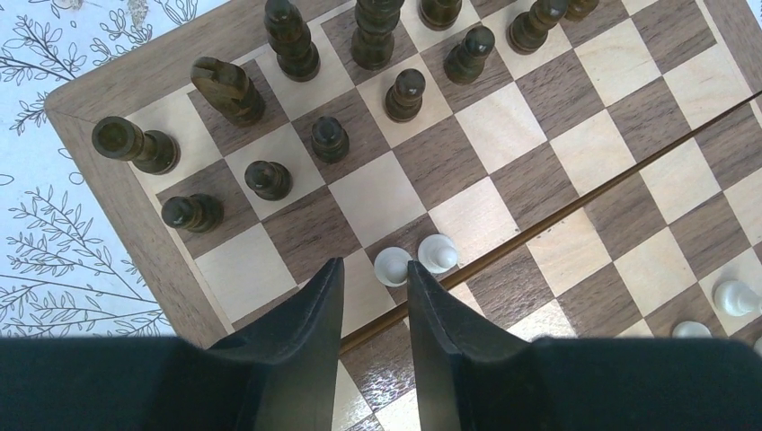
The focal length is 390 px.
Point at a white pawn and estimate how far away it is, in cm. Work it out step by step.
Pixel: (438, 253)
Edge pixels: (428, 236), (445, 270)
Size in the image = sqrt((445 - 428)^2 + (270 - 236)^2) = 38 px
Real size ≈ 1.5 cm
Depth = focal length * real size / size in the image = 390 * 1.5 / 38 = 15.4 cm
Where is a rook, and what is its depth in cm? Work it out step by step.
Pixel: (128, 144)
Edge pixels: (92, 130), (177, 160)
Size in the image = sqrt((177 - 92)^2 + (160 - 130)^2) = 90 px
Real size ≈ 3.0 cm
Depth = focal length * real size / size in the image = 390 * 3.0 / 90 = 13.0 cm
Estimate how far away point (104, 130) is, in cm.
12.2
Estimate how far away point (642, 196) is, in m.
0.170
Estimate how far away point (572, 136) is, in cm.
16.7
